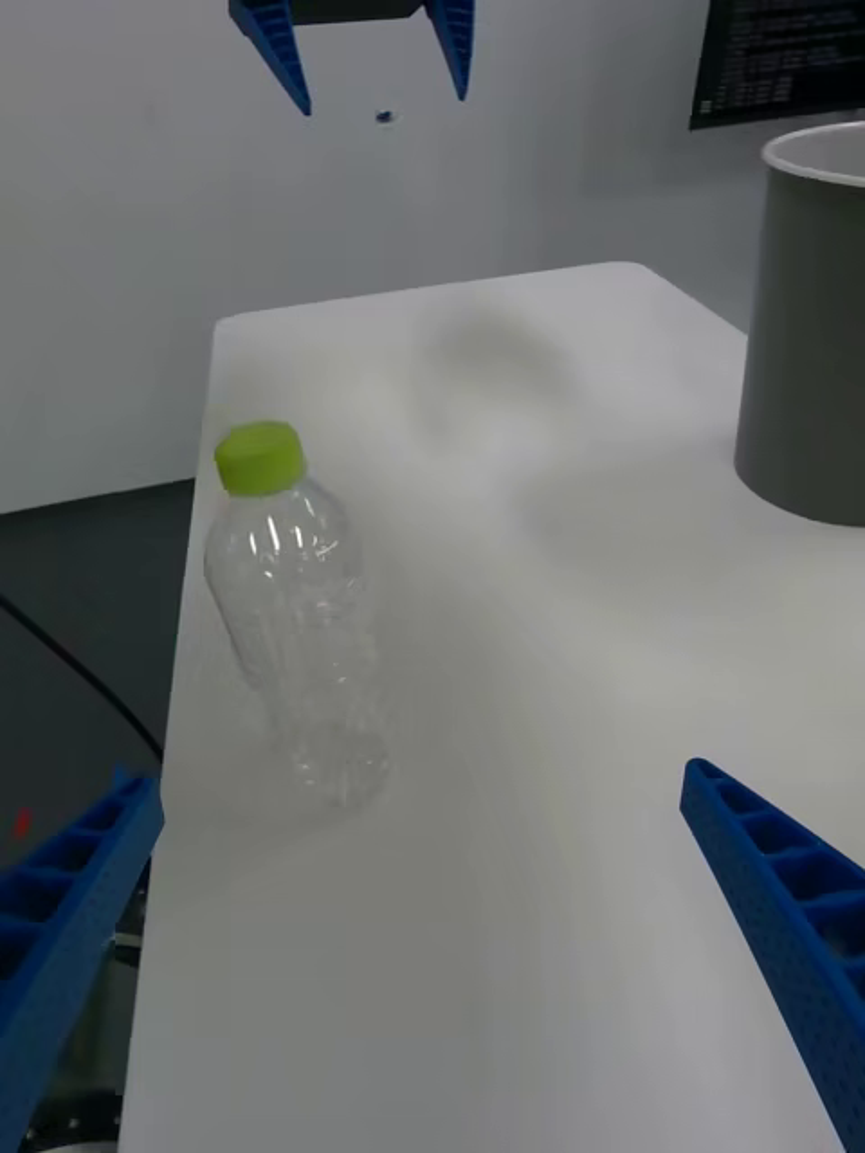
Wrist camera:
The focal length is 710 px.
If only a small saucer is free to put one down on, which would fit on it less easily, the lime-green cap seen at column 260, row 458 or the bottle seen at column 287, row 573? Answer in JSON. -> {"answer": "the bottle"}
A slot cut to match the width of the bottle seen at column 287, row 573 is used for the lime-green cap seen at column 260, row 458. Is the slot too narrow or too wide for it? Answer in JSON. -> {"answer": "too wide"}
